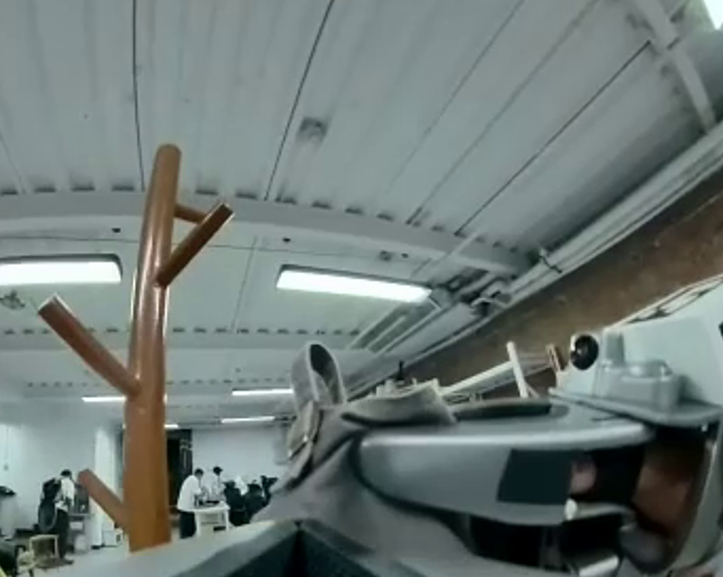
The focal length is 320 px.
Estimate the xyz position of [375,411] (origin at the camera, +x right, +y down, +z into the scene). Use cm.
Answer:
(0.6, 4.7, 11.7)

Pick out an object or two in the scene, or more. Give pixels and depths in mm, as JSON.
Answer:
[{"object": "rack", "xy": [159, 358], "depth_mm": 211}]

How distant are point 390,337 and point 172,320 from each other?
7.686 ft

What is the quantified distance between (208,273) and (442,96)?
197.0 centimetres

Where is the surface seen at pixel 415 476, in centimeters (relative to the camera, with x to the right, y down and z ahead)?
(2.0, 6.0, 9.3)

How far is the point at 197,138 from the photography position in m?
1.447

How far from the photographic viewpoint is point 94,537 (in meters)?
2.703

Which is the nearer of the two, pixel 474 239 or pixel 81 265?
pixel 81 265

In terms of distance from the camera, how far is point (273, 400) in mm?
4076

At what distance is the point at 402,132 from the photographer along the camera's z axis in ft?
5.772

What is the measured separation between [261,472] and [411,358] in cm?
267.6

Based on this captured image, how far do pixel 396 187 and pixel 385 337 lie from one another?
192.5cm

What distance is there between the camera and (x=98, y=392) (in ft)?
10.624

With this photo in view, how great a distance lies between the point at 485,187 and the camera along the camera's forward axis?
2.239 m

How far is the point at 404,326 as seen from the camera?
339.2 centimetres

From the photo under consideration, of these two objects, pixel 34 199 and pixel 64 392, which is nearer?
pixel 34 199

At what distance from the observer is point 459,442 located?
0.093 metres

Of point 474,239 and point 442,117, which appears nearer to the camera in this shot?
point 442,117
